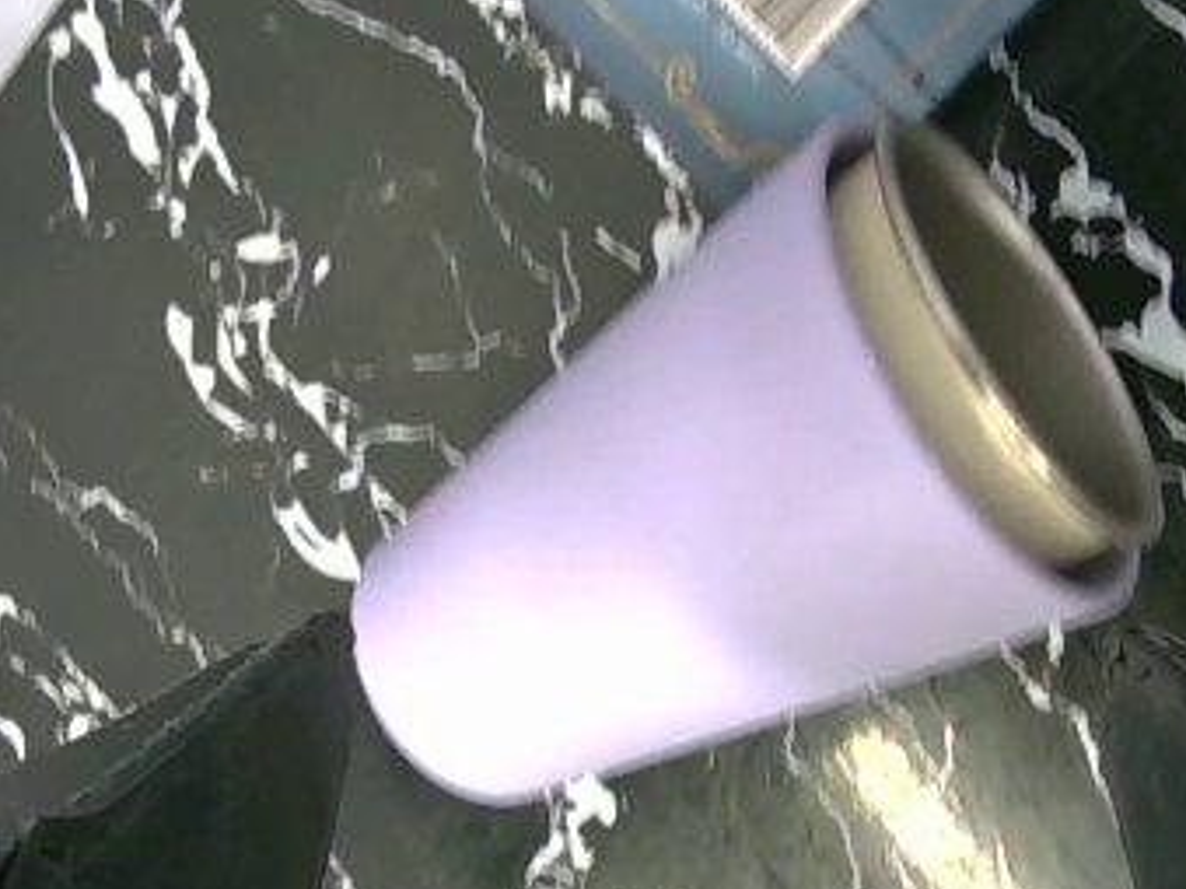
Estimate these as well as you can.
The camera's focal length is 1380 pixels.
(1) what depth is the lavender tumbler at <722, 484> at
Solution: Approximately 20.0cm.
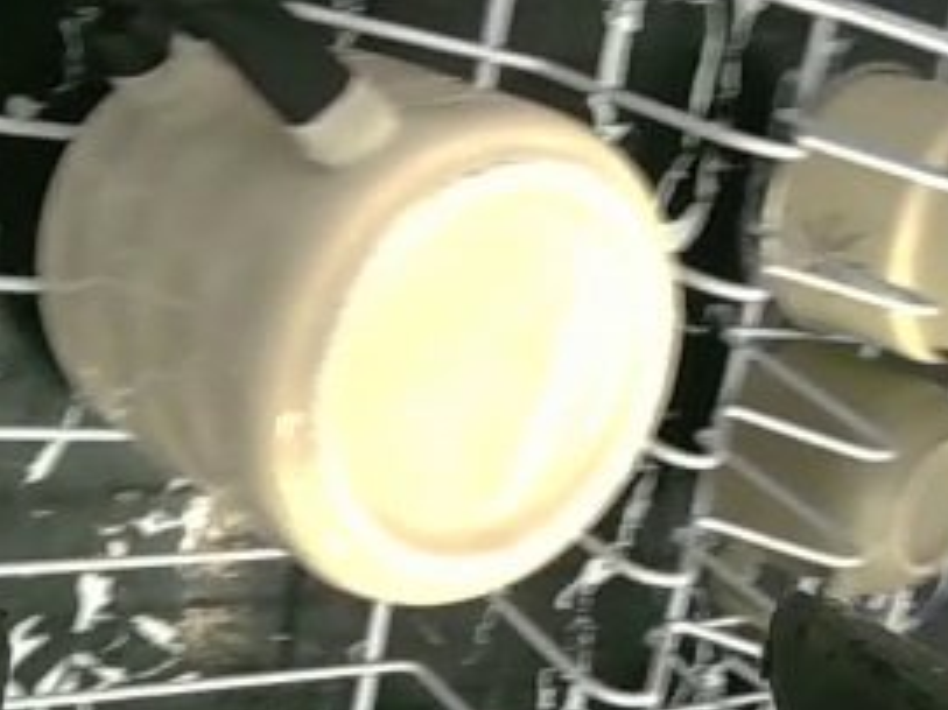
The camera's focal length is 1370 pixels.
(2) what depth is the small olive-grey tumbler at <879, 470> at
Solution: Approximately 35.2cm.
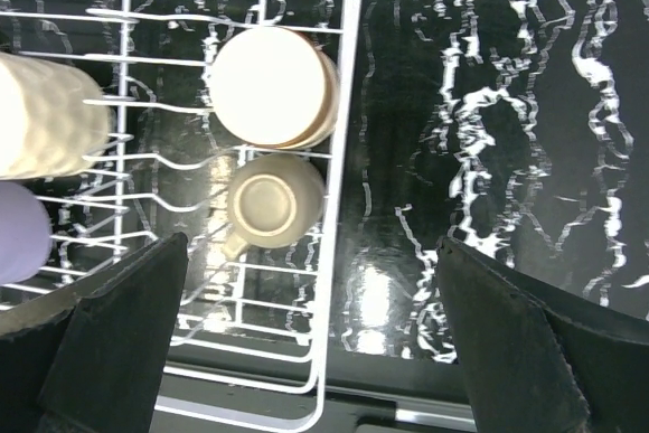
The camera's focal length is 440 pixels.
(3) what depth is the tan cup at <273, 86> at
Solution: Approximately 23.9cm.
